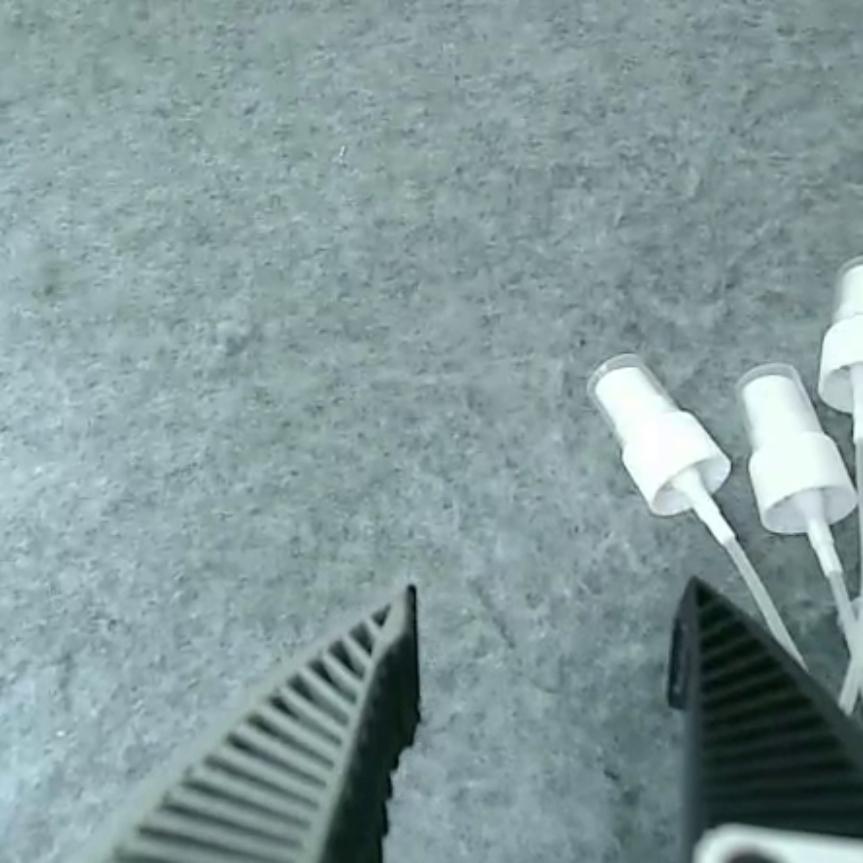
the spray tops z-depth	19.3 cm
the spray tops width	1.9 cm
